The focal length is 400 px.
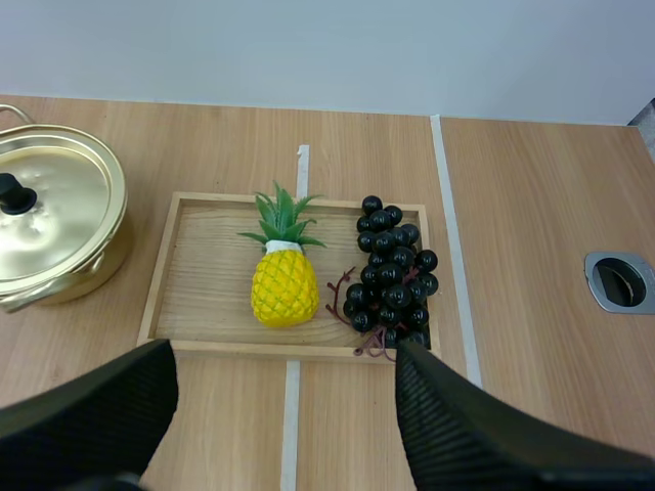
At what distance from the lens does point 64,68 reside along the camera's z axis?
1.469ft

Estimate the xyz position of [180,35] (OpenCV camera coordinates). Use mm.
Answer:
(-156, -224, 410)

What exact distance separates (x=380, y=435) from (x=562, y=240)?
28.8 centimetres

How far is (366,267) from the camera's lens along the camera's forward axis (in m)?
0.349

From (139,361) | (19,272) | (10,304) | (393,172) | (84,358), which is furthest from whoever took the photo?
(393,172)

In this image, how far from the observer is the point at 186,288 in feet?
1.232

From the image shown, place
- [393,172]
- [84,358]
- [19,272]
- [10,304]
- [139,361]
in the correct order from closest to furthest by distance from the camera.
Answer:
1. [139,361]
2. [10,304]
3. [19,272]
4. [84,358]
5. [393,172]

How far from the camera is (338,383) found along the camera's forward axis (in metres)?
0.353

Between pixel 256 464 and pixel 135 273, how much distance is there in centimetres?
21.2

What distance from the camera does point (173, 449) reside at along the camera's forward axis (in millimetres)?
321

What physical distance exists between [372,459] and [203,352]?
0.170m

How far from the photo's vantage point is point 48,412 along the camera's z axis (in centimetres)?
6.9

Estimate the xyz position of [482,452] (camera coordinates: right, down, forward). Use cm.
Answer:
(2.5, 3.3, 6.3)

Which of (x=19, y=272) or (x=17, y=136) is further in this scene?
(x=17, y=136)

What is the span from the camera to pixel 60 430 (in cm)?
6.9

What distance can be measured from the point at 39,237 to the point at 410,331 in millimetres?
315

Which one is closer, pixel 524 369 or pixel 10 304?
pixel 10 304

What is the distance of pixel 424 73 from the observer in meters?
0.451

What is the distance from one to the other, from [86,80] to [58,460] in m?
0.520

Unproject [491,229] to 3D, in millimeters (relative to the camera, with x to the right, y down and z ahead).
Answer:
(178, -22, 434)

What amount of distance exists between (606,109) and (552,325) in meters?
0.306

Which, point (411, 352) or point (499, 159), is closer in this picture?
point (411, 352)

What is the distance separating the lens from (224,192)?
1.433 feet
